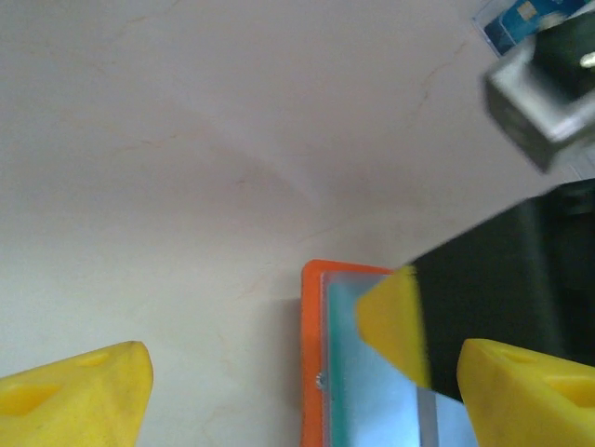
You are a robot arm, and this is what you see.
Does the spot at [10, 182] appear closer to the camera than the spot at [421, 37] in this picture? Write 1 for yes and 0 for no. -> 1
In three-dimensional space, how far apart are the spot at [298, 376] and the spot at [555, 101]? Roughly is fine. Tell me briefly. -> Roughly 16 cm in a straight line.
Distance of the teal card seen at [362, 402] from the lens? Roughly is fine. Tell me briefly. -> Roughly 15 cm from the viewpoint.
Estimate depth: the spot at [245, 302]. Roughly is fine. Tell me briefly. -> The depth is 18 cm.
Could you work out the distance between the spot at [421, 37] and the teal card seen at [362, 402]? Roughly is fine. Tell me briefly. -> Around 24 cm.
